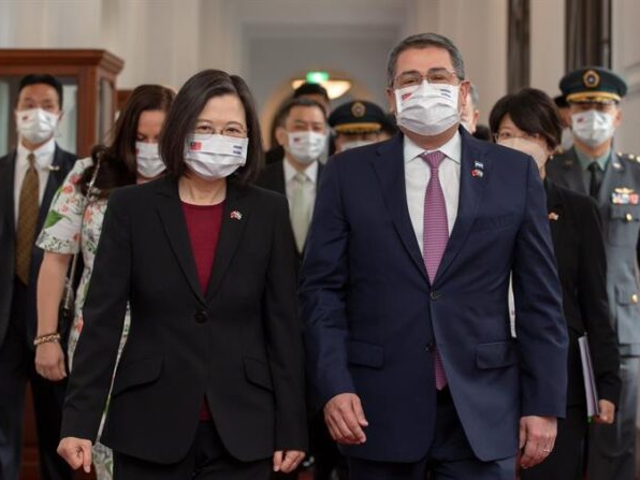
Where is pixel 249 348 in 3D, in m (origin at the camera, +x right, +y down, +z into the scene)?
(-0.16, 0.25, 2.87)

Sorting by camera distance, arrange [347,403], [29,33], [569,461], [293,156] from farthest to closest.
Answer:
[29,33], [293,156], [569,461], [347,403]

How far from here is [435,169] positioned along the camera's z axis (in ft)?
9.65

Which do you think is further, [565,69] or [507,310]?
[565,69]

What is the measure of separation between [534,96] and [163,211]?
4.69 ft

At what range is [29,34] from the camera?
6512mm

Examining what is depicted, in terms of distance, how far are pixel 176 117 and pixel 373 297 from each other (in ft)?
2.11

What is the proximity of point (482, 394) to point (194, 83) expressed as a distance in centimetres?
100

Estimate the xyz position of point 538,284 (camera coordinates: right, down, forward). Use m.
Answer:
(0.51, 0.10, 2.84)

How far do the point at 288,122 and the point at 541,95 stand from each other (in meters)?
1.98

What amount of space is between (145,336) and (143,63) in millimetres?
4688

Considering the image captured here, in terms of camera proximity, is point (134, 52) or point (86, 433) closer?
point (86, 433)

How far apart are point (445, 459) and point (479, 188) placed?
63 centimetres

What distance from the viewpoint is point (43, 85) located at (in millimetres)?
5344

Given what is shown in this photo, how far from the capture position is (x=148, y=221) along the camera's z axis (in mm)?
2875

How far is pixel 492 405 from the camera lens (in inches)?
110

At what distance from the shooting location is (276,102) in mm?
17268

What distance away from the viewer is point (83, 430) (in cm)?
280

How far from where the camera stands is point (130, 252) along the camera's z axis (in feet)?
9.40

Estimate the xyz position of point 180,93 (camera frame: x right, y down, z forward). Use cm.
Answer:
(-33, -35, 295)

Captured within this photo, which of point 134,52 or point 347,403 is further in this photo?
point 134,52

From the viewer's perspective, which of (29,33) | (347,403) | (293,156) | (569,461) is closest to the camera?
(347,403)

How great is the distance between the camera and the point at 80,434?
2.80m
